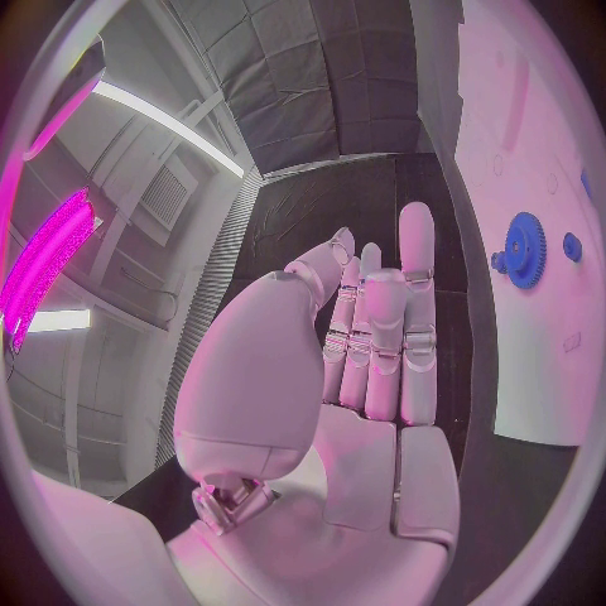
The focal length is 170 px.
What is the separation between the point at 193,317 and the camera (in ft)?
4.620

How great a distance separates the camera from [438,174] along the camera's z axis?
75.9 cm

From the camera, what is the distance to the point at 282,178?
4.541ft

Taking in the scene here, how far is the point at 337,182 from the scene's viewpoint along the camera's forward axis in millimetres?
1067

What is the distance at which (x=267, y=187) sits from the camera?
1.456 metres

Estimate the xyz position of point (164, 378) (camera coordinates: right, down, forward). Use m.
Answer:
(-1.511, 0.630, 1.394)

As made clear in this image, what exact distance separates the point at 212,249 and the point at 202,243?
231 mm

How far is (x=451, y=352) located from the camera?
0.553 m

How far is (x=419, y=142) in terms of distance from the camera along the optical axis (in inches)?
31.36

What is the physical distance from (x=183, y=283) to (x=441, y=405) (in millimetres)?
2261

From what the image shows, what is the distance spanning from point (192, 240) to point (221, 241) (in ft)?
1.556

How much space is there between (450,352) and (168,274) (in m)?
2.407

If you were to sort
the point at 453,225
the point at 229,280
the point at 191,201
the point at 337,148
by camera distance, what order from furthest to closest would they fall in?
the point at 191,201 → the point at 229,280 → the point at 337,148 → the point at 453,225

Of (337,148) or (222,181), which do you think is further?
(222,181)

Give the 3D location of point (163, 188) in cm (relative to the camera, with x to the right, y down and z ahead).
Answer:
(-157.8, -102.1, 133.5)

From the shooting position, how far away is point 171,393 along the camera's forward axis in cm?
130.2

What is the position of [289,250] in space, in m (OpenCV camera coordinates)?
(-0.108, -0.275, 1.073)

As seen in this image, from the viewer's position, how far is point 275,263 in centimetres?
109.7

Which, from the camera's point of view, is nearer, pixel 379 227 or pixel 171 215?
pixel 379 227

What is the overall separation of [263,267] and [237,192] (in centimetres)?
118.2

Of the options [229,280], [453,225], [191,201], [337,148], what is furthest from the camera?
[191,201]

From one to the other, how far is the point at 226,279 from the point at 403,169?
146.1 cm

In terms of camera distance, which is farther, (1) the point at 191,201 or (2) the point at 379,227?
(1) the point at 191,201
